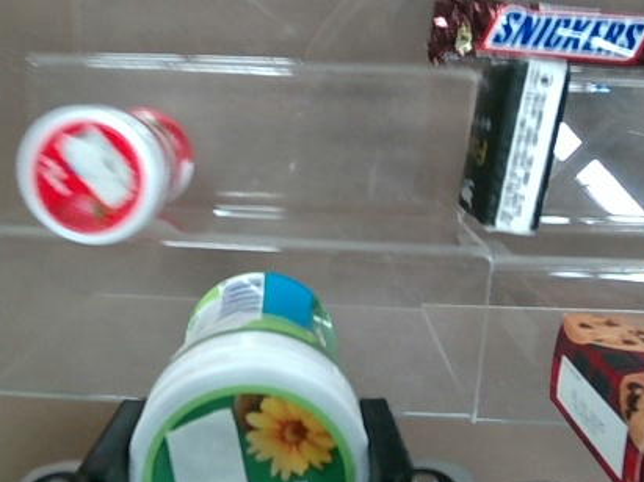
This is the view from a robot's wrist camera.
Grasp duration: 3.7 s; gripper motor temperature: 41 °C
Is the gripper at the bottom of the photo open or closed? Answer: Open around a container
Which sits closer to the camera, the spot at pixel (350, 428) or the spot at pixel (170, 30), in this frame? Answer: spot at pixel (350, 428)
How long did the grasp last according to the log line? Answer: The grasp lasted 3.7 s.
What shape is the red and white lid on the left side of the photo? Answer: Round
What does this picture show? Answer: A gripper is at a container with a flower on its lid, in front of clear plastic shelving that holds a red and white container, a Snickers bar, a dark box and a box with cookies pictured on it.
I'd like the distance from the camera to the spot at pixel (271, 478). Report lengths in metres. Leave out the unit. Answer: 0.132
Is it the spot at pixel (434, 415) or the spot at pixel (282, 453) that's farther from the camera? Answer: spot at pixel (434, 415)
